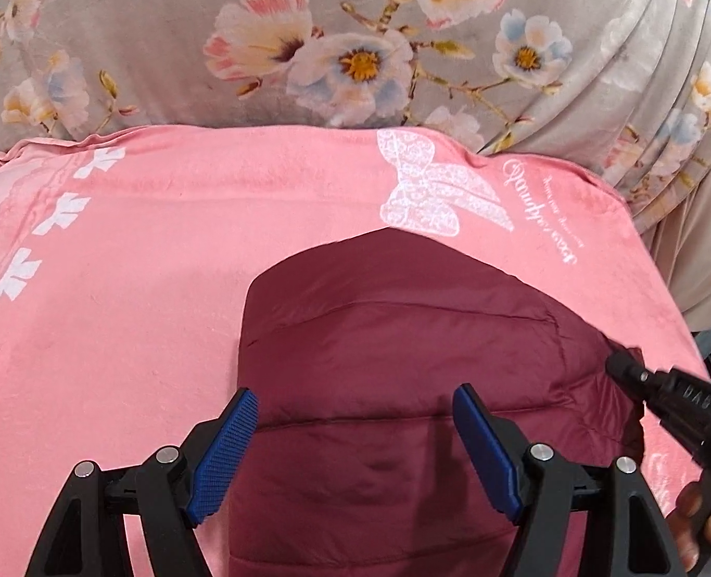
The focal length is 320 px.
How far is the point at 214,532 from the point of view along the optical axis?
14.5cm

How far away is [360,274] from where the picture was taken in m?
0.176

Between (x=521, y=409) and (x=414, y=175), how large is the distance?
0.416 meters

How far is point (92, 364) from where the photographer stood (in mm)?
209

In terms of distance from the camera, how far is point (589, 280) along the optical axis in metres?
0.377

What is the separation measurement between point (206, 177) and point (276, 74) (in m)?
0.208

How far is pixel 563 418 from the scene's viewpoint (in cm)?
13.5

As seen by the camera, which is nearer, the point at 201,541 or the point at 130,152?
the point at 201,541

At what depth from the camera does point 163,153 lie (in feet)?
1.486

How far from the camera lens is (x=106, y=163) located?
42.1 cm

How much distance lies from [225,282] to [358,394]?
0.216 meters

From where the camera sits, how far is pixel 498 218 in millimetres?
441

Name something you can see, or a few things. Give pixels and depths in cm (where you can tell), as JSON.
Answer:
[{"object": "grey floral sheet", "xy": [155, 42]}, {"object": "pink towel", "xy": [144, 287], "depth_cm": 27.9}, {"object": "dark red quilted jacket", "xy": [395, 359], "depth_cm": 14.1}]

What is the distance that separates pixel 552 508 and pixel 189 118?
67.5 cm

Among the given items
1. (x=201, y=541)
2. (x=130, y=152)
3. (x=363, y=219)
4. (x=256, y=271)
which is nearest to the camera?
(x=201, y=541)

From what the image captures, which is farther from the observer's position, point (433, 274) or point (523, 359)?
point (433, 274)

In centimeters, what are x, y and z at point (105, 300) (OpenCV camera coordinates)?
(-26.1, 1.0, 26.0)

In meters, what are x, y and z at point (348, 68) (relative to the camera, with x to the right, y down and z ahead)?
(-0.010, -0.363, 0.437)
